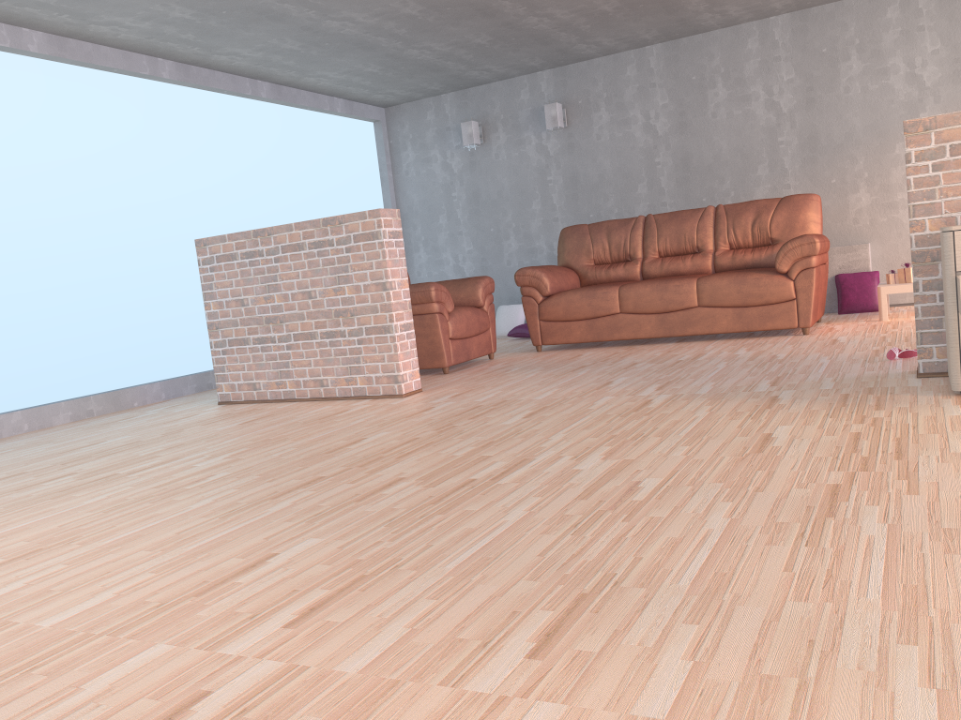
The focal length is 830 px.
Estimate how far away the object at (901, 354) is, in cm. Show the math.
Edges: (885, 355), (917, 352)
Real size ≈ 15.2 cm
Size in the image = √((917 − 885)² + (355 − 352)²) = 32 px
Depth = focal length × real size / size in the image = 830 × 15.2 / 32 = 394.2 cm
